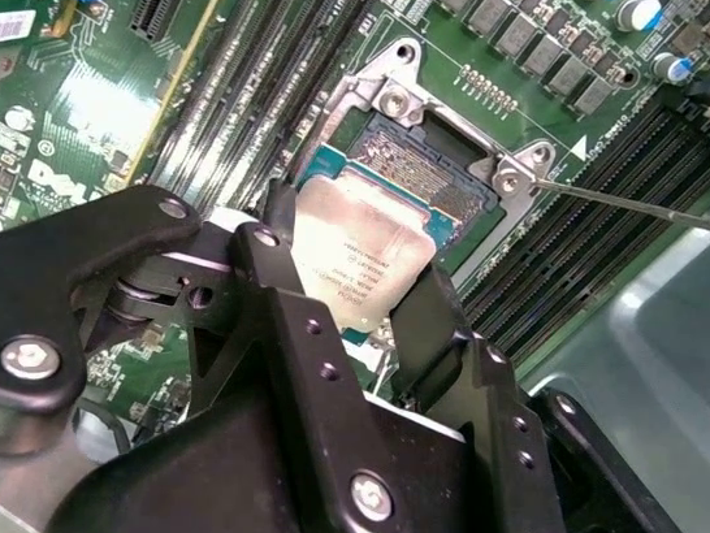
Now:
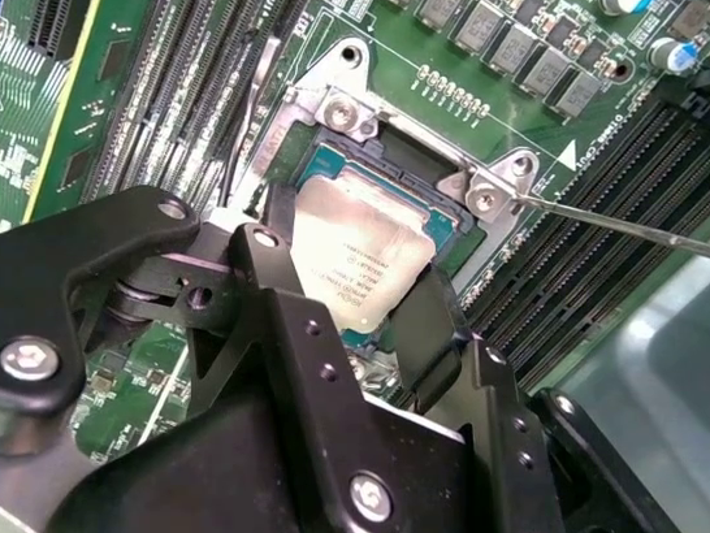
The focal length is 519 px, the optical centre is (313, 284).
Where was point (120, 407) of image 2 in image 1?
[164, 361]
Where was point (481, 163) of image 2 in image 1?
[507, 151]
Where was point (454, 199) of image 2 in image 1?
[482, 181]
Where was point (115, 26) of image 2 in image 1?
[218, 17]
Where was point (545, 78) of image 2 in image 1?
[567, 81]
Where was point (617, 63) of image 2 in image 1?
[625, 71]
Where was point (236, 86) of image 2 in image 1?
[305, 73]
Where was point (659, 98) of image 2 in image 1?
[659, 102]
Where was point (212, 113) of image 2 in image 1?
[280, 96]
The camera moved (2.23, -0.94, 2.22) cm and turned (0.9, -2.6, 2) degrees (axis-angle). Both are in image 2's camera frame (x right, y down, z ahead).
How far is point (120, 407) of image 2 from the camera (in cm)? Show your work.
Same point in image 1: (164, 361)
Lens distortion: small
Without the rotation = (164, 361) rotated by (-0.9, 2.6, -2) degrees = (192, 373)
Disparity in x = 192 - 120 = 72 px
Pixels from centre = 192 - 313 = -121 px
Depth = (focal length * move right - pixels from centre * move ahead) / disparity = (519 * 2.23 - (-121) * 2.22) / 72 = (1157.37 - (-268.62)) / 72 = 1425.99 / 72 = 19.8 cm
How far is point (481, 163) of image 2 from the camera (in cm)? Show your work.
Same point in image 1: (507, 151)
Lens distortion: small
Without the rotation = (507, 151) rotated by (-0.9, 2.6, -2) degrees = (529, 150)
Disparity in x = 529 - 481 = 48 px
Pixels from centre = 529 - 313 = 216 px
Depth = (focal length * move right - pixels from centre * move ahead) / disparity = (519 * 2.23 - 216 * 2.22) / 48 = (1157.37 - 479.52) / 48 = 677.85 / 48 = 14.1 cm
